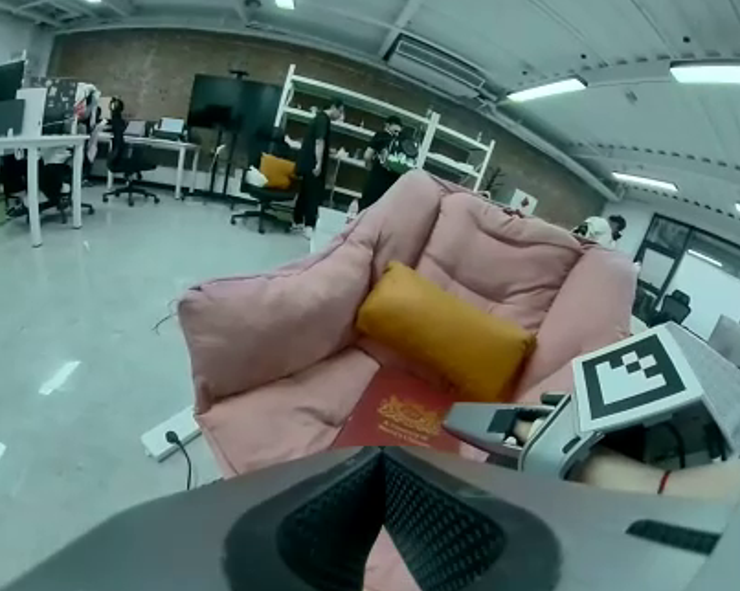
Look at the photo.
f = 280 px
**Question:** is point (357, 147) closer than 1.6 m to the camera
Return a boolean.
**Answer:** false

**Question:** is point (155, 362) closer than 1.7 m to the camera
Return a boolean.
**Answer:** true

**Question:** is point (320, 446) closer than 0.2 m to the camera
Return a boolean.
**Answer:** false

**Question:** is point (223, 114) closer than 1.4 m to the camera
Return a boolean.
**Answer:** false

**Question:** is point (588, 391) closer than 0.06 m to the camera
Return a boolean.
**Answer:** false

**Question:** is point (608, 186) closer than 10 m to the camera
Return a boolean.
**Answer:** true

